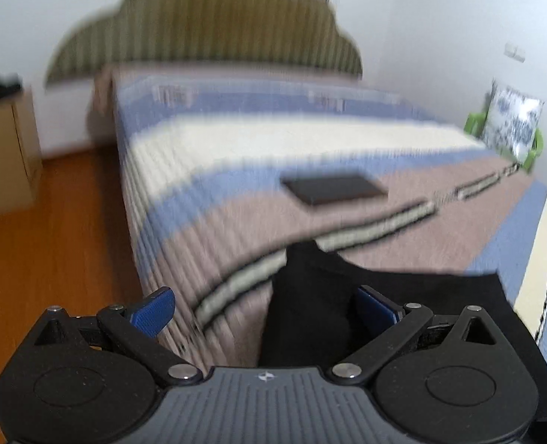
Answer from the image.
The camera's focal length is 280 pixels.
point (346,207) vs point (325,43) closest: Point (346,207).
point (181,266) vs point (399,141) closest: Point (181,266).
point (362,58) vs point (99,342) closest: Point (99,342).
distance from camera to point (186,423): 4.3 centimeters.
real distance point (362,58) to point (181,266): 232.2 centimeters.
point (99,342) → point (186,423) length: 5.9 centimeters.
